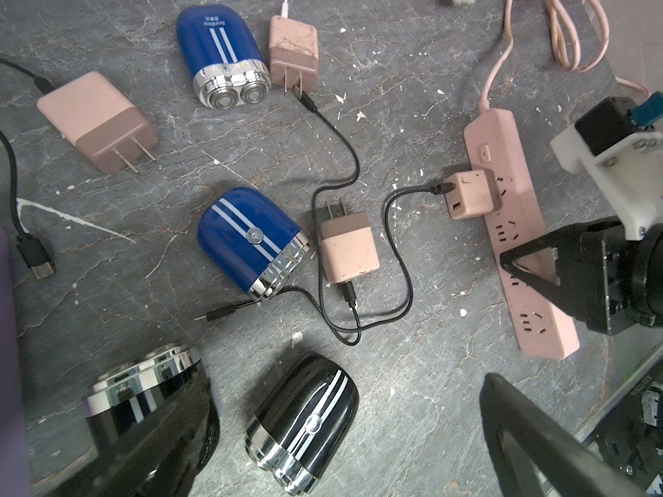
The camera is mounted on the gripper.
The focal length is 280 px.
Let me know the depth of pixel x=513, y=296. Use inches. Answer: 10.6 in
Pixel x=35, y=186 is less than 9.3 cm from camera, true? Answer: No
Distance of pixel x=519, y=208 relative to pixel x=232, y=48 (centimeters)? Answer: 27.4 cm
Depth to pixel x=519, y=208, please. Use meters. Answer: 0.251 m
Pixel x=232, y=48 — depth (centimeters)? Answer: 20.2 cm
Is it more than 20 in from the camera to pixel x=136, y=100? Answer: No
